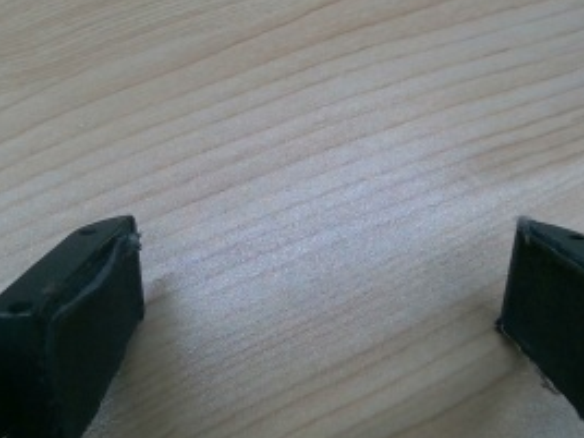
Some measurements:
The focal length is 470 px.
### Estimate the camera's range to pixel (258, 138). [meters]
0.125 meters

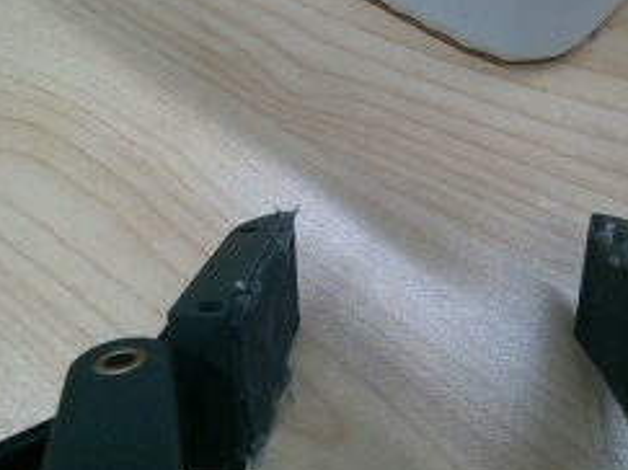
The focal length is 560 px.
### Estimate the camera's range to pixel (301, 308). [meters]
0.111 meters

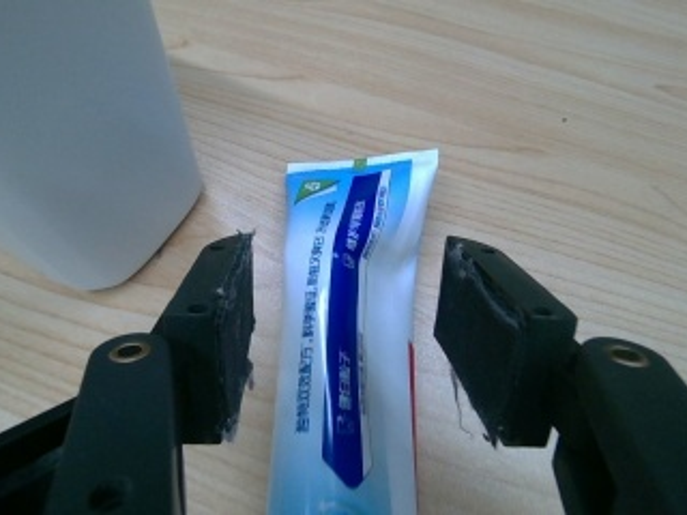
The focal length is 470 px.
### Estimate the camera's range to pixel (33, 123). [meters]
0.102 meters

